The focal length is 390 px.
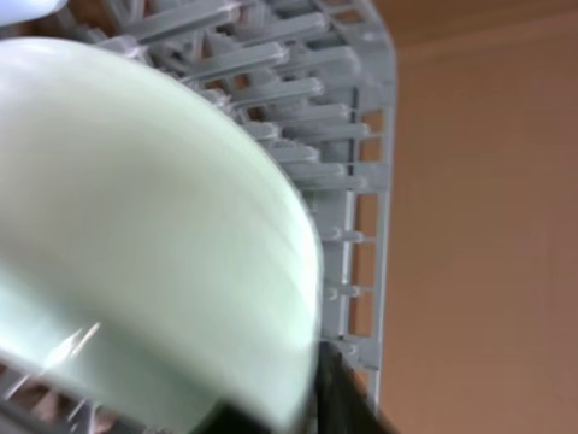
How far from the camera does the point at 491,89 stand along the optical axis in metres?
0.53

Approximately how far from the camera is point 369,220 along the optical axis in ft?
1.41

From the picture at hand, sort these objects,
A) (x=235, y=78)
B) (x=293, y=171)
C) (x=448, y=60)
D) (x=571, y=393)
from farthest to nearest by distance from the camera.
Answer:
(x=448, y=60) > (x=571, y=393) > (x=293, y=171) > (x=235, y=78)

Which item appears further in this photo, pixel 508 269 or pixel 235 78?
pixel 508 269

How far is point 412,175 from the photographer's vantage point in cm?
57.9

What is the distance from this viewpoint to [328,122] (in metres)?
0.41

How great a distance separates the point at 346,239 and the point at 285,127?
134mm

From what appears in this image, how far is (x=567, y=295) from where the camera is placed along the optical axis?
0.48m

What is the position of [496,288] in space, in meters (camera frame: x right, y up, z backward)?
(0.279, -0.096, -0.518)

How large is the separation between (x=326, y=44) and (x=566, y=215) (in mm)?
368

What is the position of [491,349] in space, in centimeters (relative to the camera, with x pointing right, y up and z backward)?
(27.2, -17.6, -51.5)

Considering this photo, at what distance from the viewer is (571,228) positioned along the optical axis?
48.3cm

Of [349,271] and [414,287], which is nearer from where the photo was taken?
[349,271]

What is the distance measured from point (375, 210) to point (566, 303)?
284mm

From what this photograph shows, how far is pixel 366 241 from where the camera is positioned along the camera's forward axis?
42.1cm

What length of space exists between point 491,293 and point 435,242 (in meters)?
0.10

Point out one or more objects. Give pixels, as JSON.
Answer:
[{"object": "bowl", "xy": [94, 217]}]

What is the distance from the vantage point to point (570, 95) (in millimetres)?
491
